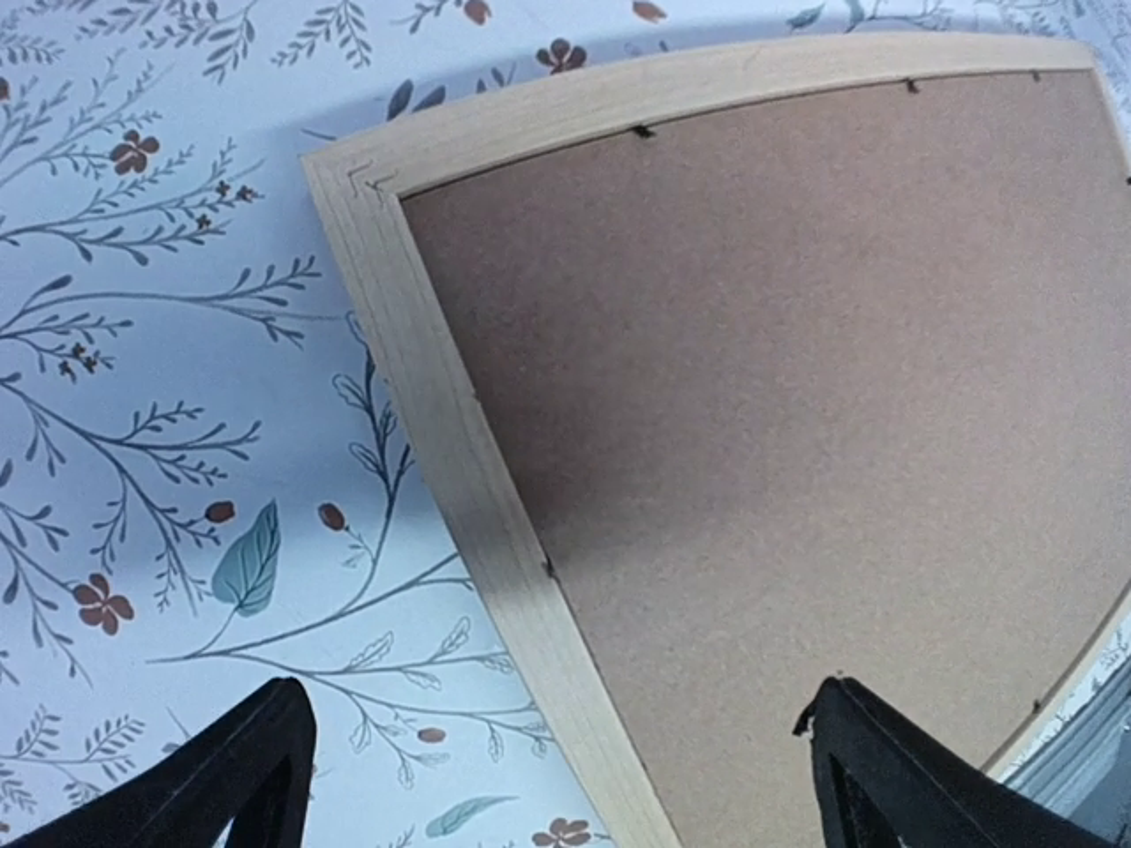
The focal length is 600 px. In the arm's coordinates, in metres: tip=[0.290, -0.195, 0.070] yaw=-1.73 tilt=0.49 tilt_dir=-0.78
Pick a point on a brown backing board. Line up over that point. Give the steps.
Brown backing board: at (796, 348)
Where the gripper would land: (499, 613)
Error right in the picture ~ 0.087 m
Error up in the picture ~ 0.068 m
Picture right, in the arm's axes = (cos(yaw), sin(yaw)) = (cos(-1.73), sin(-1.73)) = (-0.159, -0.987)
Picture up, in the arm's axes = (-sin(yaw), cos(yaw)) = (0.987, -0.159)
Move = error right * picture right + error up * picture up = 0.087 * (-0.159, -0.987) + 0.068 * (0.987, -0.159) = (0.053, -0.097) m
Target = tip + move = (0.290, -0.195) + (0.053, -0.097) = (0.343, -0.292) m
Distance to move = sqrt(0.053**2 + (-0.097)**2) = 0.111 m
Lined up before the move (within 0.02 m)? 0.111 >= 0.02, so no
